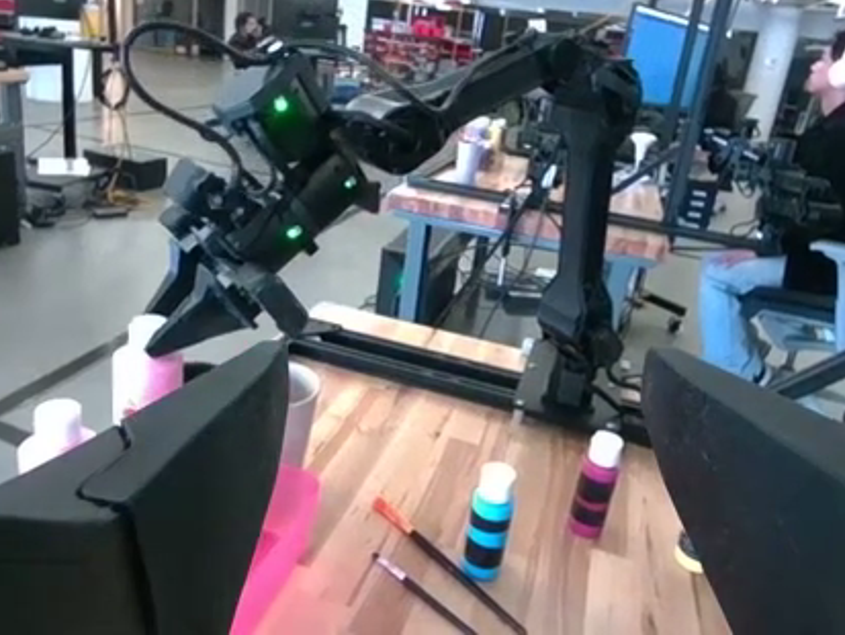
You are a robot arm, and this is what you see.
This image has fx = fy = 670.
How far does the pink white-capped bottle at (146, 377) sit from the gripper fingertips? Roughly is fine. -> 43 cm
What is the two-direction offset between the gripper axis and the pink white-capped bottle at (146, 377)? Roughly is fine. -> 20 cm to the left, 18 cm down
